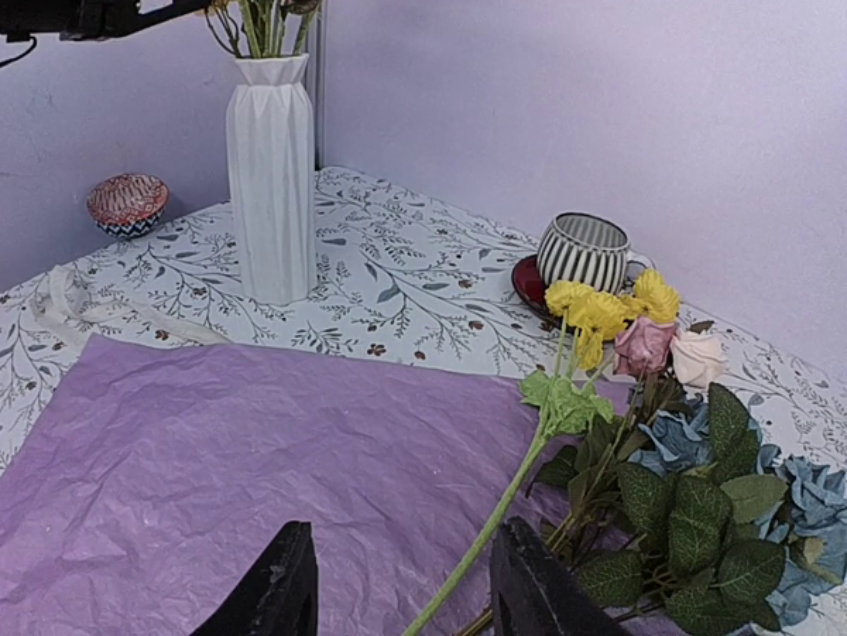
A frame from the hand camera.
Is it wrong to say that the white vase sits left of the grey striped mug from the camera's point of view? No
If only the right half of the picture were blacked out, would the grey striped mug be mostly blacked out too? Yes
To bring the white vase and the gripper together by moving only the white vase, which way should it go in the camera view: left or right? Right
